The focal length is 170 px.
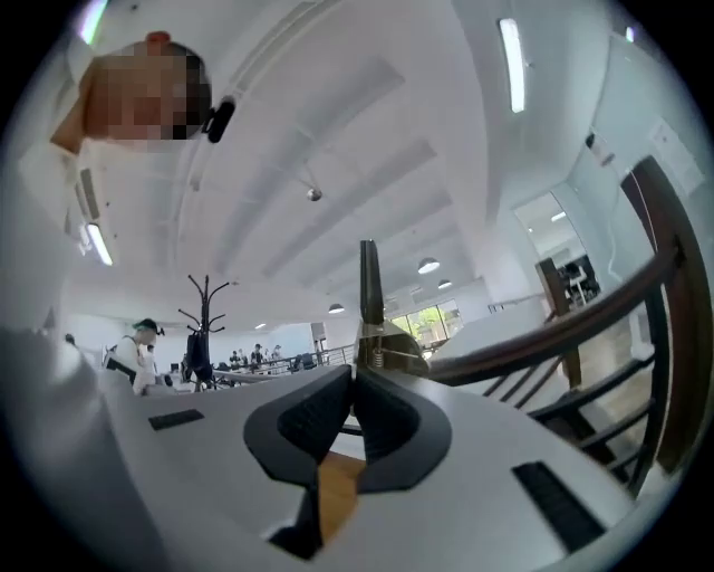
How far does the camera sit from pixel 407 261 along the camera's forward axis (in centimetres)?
591.6

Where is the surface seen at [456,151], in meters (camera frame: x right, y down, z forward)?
(1.181, -1.596, 1.542)

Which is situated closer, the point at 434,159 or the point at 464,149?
the point at 464,149

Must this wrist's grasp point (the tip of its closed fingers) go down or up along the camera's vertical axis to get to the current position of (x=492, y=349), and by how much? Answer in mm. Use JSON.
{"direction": "down", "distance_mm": 105}

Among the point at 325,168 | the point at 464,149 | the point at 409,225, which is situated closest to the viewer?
the point at 464,149

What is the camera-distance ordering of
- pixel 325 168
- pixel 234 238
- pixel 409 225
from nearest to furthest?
pixel 325 168 → pixel 234 238 → pixel 409 225

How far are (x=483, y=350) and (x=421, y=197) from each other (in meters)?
3.908

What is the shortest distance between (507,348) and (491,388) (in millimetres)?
1734

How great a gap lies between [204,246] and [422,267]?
196.01 inches

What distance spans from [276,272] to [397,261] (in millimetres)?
4075

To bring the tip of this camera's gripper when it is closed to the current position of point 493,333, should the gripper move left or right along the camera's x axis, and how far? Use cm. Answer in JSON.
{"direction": "right", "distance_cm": 137.2}

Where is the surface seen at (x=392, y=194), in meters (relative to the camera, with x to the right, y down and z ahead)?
(0.713, -1.878, 3.262)

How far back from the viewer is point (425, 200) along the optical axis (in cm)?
353.8

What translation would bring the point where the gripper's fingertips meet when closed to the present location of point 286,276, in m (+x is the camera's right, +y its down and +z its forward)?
(-2.365, -0.328, 5.230)

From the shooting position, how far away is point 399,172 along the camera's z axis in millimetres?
2760

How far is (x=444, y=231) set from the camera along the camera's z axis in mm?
4750

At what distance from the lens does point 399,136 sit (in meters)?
2.098

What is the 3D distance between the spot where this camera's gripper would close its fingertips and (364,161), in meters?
3.129

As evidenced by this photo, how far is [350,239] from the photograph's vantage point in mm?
4408

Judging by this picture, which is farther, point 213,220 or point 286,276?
point 286,276

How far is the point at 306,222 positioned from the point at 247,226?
126.1cm

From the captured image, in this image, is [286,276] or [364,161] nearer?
[364,161]

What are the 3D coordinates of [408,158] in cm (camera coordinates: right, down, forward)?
(88.9, -221.7, 249.4)

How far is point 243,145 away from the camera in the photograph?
5.371 feet

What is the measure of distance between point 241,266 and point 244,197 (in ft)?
7.962

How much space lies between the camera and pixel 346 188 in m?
2.899

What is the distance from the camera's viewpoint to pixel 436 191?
3.324 metres
